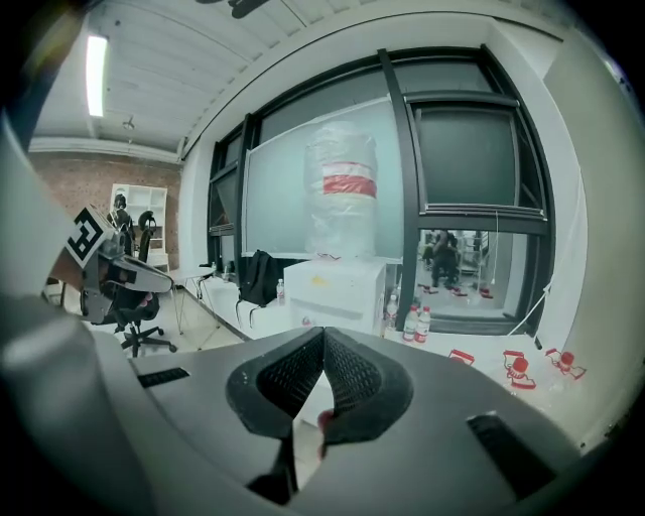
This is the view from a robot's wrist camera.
* **sensor-to-dispenser located at (338, 293) distance:** 0.402 metres
* **the dispenser located at (338, 293) → the point at (384, 242) length:** 0.653 metres
* **the point at (426, 219)-the point at (216, 256) closer to camera:** the point at (426, 219)
* **the point at (231, 223) depth value:** 1.700 metres
* **front-most of the point at (421, 165), the point at (212, 175):** the point at (421, 165)
